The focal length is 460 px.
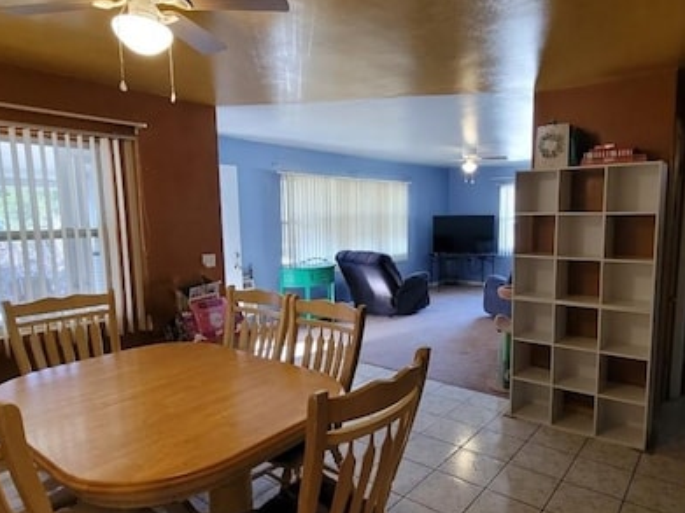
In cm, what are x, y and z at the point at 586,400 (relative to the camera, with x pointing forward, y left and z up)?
(293, -166, -98)

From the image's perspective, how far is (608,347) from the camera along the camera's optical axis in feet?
8.63

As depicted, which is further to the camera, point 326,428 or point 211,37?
point 211,37

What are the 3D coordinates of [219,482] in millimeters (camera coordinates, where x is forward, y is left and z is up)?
(1249, 317, -601)

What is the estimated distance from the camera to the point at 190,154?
3.53 m

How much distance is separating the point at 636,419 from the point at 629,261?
1.01 metres

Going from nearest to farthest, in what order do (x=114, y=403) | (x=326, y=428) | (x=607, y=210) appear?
(x=326, y=428) → (x=114, y=403) → (x=607, y=210)

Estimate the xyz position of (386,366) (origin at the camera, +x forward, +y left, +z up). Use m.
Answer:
(4.21, -0.42, -1.02)

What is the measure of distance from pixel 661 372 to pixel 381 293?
363 cm

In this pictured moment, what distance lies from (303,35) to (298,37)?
4cm

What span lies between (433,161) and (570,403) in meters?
6.12

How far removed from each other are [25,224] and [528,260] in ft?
9.93

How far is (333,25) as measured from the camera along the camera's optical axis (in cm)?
200

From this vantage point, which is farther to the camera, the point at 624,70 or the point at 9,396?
the point at 624,70

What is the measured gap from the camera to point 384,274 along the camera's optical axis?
19.9ft

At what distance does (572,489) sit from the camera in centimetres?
216

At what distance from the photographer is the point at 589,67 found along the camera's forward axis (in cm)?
239

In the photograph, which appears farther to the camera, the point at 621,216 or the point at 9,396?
the point at 621,216

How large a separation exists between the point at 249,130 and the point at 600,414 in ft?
14.4

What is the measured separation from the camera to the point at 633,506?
199cm

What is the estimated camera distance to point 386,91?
10.1 ft

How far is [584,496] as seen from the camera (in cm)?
210

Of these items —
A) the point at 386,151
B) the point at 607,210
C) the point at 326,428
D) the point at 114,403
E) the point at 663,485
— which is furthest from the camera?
the point at 386,151
